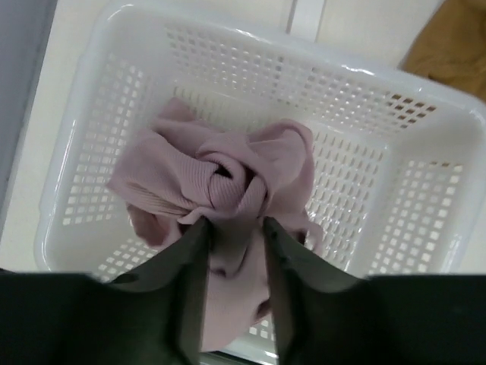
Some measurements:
The straight-line distance between the gripper tips and the pink garment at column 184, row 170 is 4 centimetres.
Relative to the gripper, the white basket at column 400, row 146 is on the right.
The approach depth from the fingertips to the white basket is about 16 centimetres.
